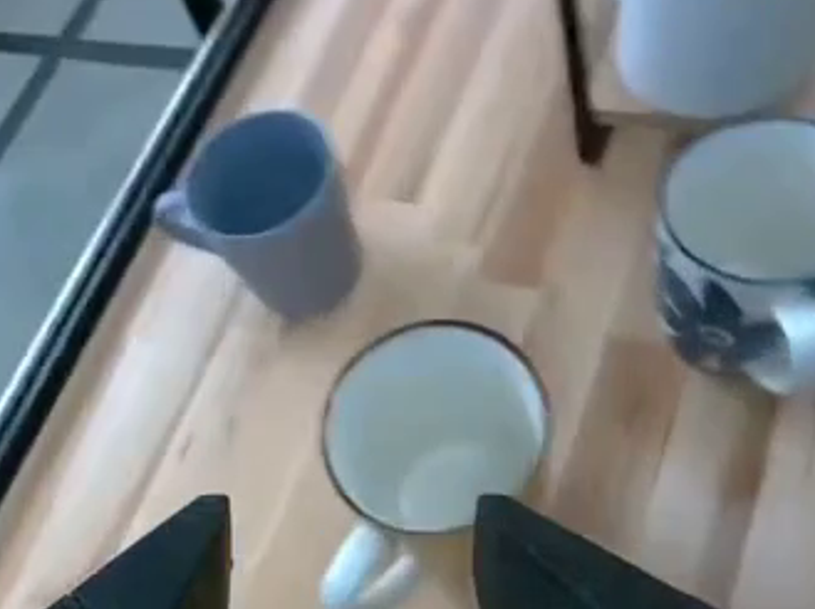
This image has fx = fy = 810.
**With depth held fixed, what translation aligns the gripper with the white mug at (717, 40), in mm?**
Jog 188mm right and 84mm up.

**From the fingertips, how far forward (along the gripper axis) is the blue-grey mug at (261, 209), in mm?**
398mm more.

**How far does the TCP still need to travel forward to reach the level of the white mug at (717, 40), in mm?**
The white mug at (717, 40): 310mm.

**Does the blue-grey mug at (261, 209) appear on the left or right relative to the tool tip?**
From what I can see, left.

